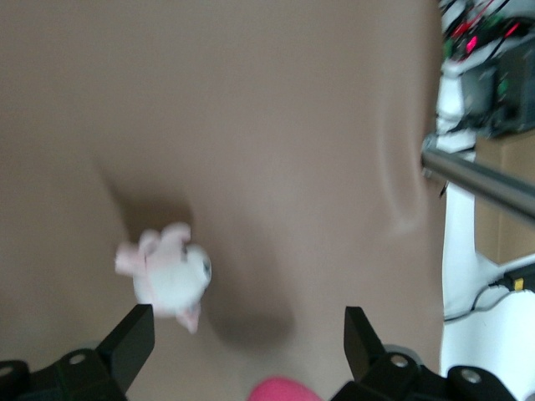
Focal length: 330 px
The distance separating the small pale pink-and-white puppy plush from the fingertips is 351 mm.
